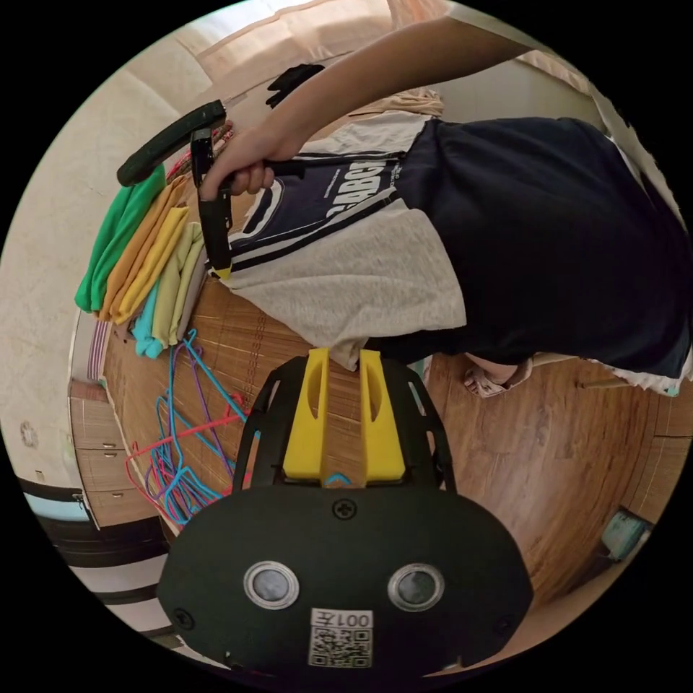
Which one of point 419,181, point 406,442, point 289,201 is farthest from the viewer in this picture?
point 289,201

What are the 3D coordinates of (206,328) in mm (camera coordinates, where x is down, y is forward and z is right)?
(-40, 317, -267)

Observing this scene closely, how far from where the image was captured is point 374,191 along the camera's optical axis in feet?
0.771

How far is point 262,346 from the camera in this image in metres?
0.258

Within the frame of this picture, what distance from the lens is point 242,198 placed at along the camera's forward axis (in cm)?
39.8

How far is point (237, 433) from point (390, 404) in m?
0.259

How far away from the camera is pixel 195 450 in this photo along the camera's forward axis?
10.94 inches

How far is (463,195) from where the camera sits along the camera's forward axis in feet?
0.598

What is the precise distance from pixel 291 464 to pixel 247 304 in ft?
0.935

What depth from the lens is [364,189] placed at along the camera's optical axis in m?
0.243

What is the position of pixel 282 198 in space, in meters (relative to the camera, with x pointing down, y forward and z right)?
(-0.288, 0.310, -0.131)

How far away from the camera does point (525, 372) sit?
0.431 meters

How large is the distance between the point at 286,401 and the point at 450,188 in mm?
308

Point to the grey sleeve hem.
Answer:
[347, 347]

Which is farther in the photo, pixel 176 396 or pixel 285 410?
pixel 176 396

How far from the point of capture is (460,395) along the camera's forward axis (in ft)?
2.208

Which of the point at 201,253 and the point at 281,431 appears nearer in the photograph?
the point at 281,431

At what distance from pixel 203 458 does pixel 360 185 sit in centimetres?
51.6
